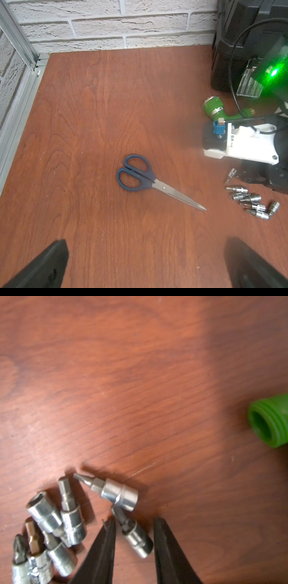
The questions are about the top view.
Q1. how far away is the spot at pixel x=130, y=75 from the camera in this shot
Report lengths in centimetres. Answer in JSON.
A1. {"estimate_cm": 44.6}

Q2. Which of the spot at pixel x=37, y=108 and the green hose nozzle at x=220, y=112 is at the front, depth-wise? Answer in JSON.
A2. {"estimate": "green hose nozzle at x=220, y=112"}

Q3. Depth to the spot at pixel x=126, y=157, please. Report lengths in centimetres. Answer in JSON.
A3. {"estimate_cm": 32.5}

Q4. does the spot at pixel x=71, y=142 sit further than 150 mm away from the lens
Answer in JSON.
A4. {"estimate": true}

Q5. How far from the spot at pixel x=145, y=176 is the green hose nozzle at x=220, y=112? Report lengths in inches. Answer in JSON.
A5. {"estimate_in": 7.7}

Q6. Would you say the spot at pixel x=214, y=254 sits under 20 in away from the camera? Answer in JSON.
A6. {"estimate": true}

